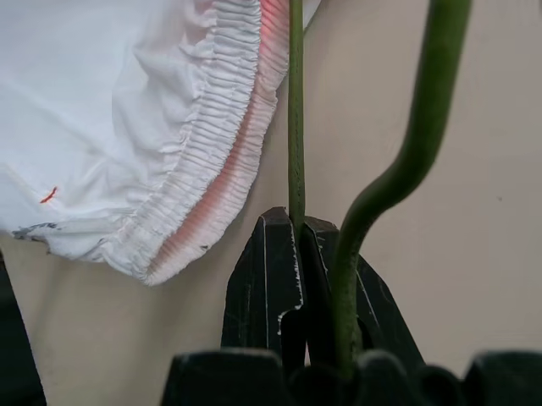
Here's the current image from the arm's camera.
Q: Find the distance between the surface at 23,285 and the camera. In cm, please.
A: 16
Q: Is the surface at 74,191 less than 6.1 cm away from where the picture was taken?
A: nope
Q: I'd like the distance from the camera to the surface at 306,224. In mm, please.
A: 80
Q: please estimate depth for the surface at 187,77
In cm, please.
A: 12
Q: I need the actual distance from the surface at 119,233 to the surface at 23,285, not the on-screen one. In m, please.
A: 0.08
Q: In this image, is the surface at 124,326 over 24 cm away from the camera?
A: nope
